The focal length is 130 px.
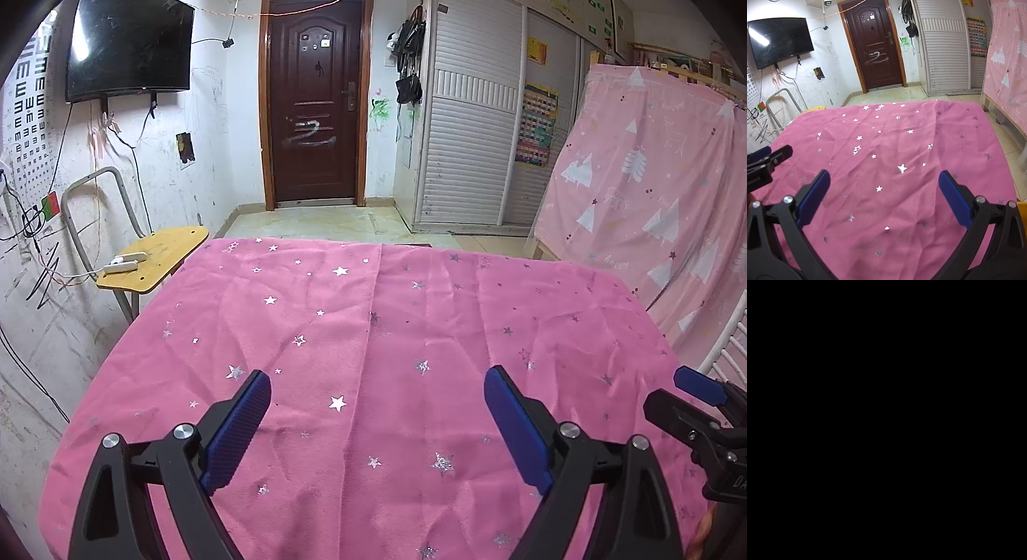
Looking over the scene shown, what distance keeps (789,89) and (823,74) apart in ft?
2.61

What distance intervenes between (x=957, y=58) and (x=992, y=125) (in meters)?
1.08

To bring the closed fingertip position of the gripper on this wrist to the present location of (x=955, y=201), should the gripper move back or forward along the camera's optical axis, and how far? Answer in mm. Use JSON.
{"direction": "back", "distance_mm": 52}

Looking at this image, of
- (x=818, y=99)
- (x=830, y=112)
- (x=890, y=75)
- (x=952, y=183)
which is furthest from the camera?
(x=890, y=75)

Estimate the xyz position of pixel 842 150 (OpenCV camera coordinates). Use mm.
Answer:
(-78, 19, 224)

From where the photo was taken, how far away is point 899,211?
0.13 meters

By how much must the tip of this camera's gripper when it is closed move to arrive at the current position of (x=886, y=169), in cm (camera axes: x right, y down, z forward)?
(0.1, 0.7, 4.7)

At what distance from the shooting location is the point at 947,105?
10.29 inches

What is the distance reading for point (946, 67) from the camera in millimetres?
1599

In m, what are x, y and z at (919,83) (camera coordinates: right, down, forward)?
(0.643, -1.101, 2.358)

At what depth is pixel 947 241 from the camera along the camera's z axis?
0.297 ft

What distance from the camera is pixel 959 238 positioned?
0.292 ft

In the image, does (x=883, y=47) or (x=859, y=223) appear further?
(x=883, y=47)

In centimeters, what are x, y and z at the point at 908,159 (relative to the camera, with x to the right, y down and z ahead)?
(3.1, 2.8, 18.3)

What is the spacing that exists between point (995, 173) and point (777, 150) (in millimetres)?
293

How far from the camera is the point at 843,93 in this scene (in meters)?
2.31

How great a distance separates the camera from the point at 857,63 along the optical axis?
2180 millimetres

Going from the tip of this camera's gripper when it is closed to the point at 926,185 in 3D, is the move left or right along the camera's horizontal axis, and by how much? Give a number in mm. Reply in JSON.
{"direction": "right", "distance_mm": 48}

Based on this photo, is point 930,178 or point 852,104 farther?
point 852,104

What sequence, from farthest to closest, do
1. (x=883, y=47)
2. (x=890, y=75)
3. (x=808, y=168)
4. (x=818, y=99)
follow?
(x=890, y=75), (x=883, y=47), (x=818, y=99), (x=808, y=168)

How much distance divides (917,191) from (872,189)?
0.184 feet

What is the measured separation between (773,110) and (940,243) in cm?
135.5

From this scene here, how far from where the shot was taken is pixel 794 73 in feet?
3.53

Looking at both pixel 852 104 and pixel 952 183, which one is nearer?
pixel 952 183

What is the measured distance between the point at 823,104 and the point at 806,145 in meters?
1.66

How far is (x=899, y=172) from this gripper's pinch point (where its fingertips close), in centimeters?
4.5

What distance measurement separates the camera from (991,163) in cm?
14.0
